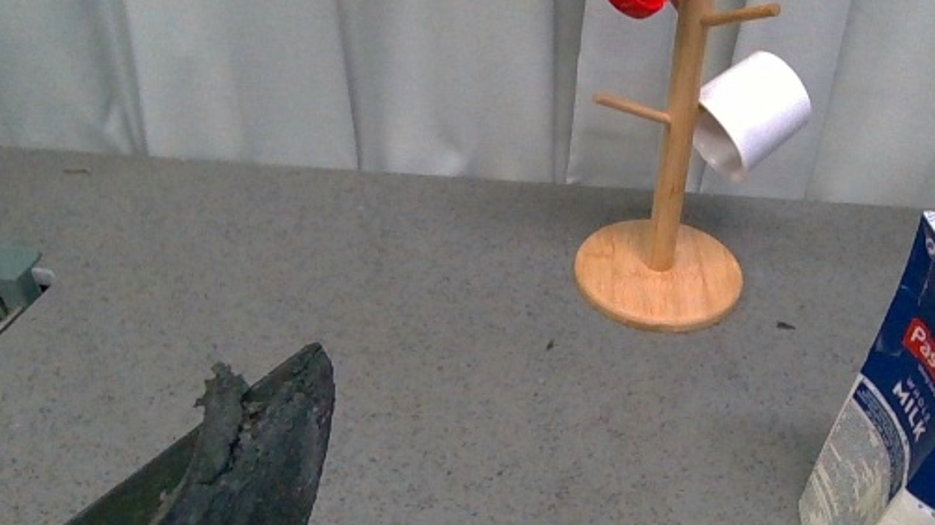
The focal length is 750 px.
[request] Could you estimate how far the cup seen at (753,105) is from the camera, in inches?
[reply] approximately 19.7 inches
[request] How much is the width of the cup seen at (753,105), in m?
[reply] approximately 0.088 meters
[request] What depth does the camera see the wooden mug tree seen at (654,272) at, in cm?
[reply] approximately 57.6 centimeters
